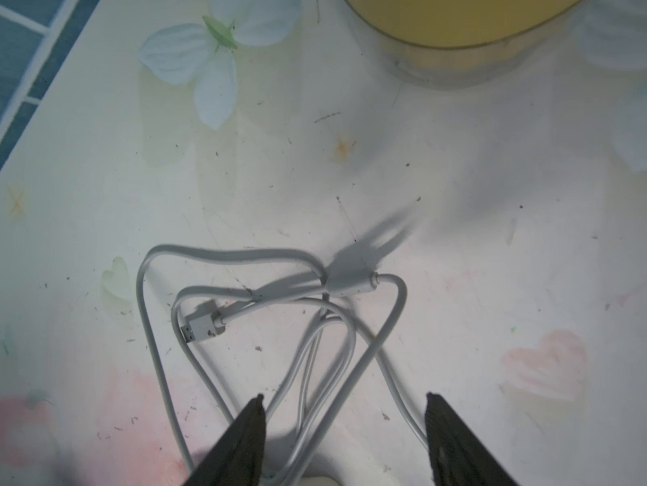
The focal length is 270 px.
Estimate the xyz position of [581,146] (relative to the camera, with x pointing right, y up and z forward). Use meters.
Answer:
(0.114, 0.040, 0.115)

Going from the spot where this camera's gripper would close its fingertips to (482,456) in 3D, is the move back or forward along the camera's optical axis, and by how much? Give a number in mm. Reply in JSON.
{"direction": "back", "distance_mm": 30}

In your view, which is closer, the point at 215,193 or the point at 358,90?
the point at 358,90

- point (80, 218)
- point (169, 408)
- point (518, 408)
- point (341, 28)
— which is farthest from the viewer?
point (80, 218)

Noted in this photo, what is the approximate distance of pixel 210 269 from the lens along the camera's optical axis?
0.656ft

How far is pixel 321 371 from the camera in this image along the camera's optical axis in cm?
17.2

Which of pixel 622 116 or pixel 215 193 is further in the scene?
pixel 215 193

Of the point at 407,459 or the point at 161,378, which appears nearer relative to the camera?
the point at 407,459

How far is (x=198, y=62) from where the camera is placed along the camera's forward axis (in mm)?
189

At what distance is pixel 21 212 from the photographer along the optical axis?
28.2cm

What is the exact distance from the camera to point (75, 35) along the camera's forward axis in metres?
0.229

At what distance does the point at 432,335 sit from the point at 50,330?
35.6 cm

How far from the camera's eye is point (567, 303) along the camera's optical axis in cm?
12.1

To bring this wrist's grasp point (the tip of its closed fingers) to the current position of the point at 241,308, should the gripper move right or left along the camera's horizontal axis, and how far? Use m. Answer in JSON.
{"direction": "left", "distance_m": 0.063}

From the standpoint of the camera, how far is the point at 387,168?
5.80 inches

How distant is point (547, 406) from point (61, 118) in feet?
1.293

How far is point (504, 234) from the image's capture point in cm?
12.9

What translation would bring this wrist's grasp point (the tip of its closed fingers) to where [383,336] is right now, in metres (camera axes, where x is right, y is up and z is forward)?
(0.029, 0.003, 0.060)

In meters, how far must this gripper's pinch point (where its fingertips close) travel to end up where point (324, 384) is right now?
0.085

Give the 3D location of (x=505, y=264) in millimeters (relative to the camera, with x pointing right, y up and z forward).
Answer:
(90, -10, 129)

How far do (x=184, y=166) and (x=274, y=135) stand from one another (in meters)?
0.075

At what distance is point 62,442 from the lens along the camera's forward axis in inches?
11.47

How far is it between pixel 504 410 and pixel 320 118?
17.8 centimetres

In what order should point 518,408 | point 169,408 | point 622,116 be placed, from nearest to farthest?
point 622,116 → point 518,408 → point 169,408

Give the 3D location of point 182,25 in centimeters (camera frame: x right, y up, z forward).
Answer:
(-9.3, 13.4, 19.2)

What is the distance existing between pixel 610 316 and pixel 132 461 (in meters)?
0.367

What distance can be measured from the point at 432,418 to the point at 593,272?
0.335ft
